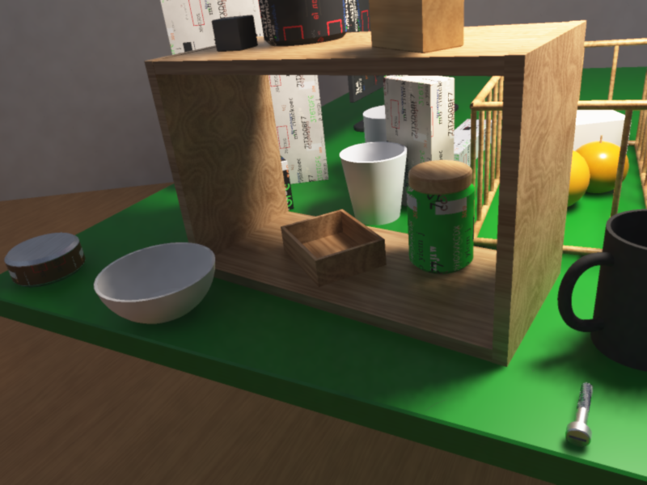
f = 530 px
From the viewpoint of this photo, the can at pixel (44, 259) is 62.2 cm away.
The cube at pixel (234, 33) has a depth from the camera of 50.8 cm.
From the lens, the mug at pixel (615, 291) is about 39.7 cm away.
